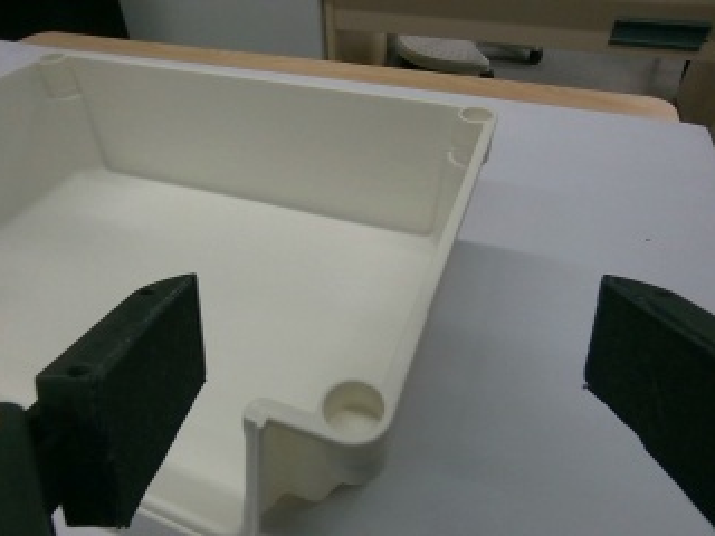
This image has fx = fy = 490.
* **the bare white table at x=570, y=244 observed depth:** 29.0cm
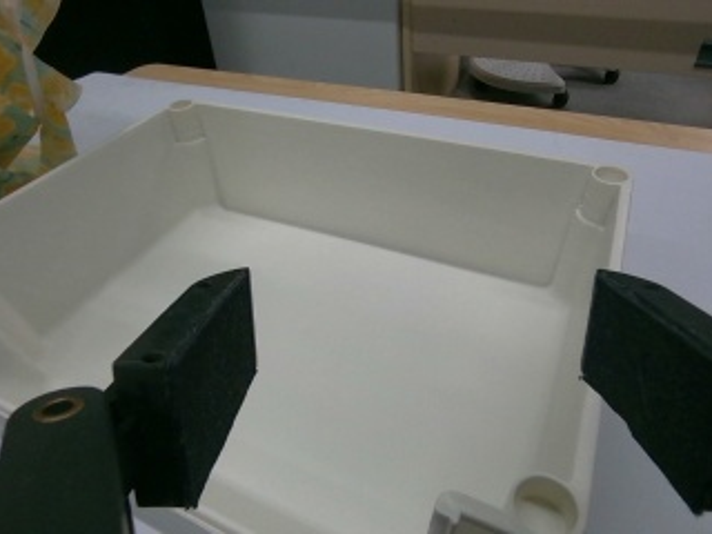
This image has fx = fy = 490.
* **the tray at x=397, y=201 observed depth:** 30.4cm
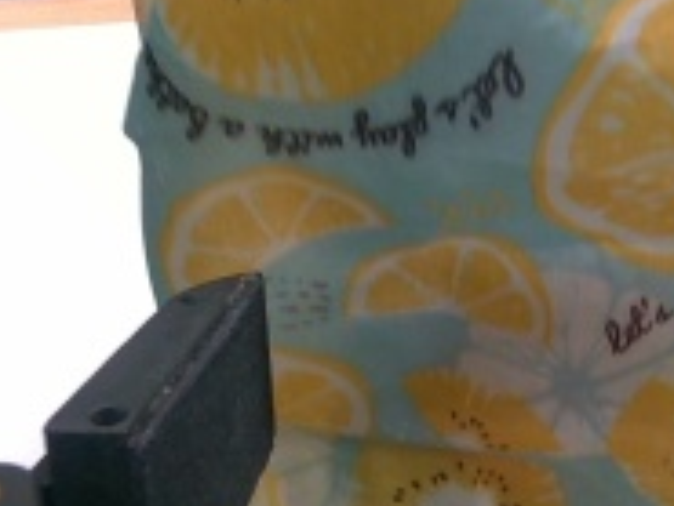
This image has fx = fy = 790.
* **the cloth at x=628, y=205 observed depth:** 11.0cm
